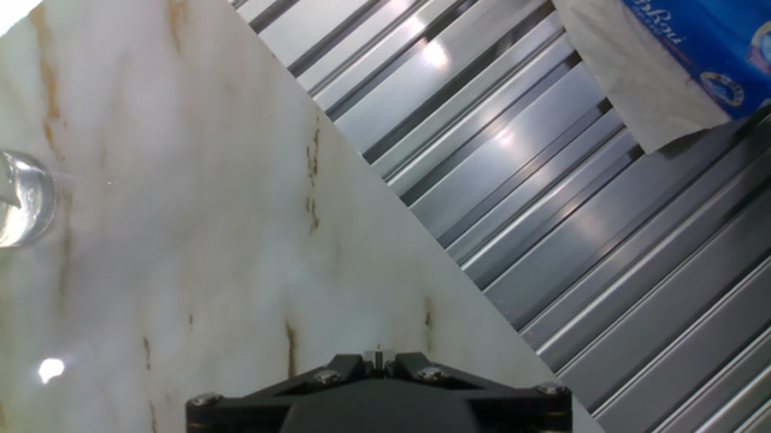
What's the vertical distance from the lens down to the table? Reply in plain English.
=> The camera is 0.381 meters above the table.
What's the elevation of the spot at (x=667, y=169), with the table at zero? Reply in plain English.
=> Measured up from the table, the spot at (x=667, y=169) is at 0.000 meters.
